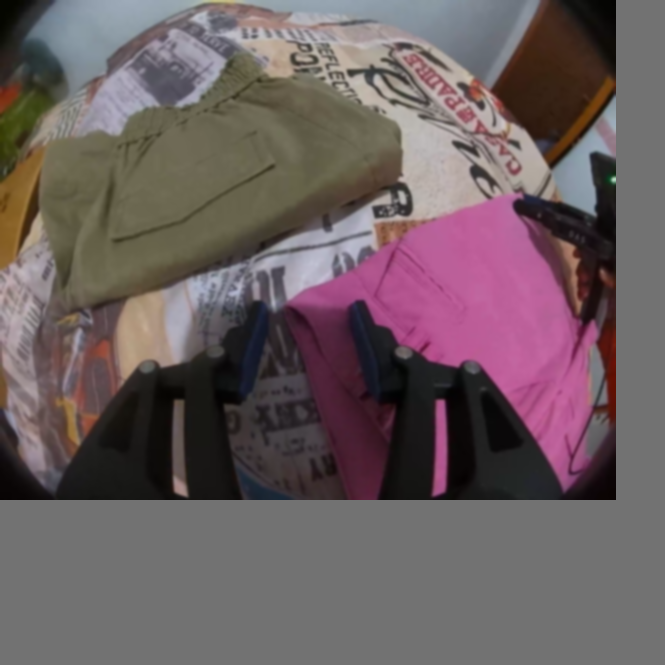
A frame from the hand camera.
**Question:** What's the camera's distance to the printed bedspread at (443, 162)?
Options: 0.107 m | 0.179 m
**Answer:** 0.179 m

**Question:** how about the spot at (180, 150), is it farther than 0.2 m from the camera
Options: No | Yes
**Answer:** No

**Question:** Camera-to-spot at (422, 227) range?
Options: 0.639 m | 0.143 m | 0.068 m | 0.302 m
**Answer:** 0.143 m

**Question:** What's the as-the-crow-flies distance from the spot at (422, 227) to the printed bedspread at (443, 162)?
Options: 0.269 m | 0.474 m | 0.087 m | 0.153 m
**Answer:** 0.087 m

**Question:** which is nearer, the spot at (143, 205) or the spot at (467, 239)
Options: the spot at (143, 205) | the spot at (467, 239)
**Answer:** the spot at (143, 205)

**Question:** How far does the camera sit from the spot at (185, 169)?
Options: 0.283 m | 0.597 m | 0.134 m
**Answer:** 0.134 m

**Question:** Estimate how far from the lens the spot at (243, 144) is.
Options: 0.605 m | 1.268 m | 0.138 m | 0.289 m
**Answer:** 0.138 m

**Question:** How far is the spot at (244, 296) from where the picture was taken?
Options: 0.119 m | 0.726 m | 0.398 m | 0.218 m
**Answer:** 0.119 m

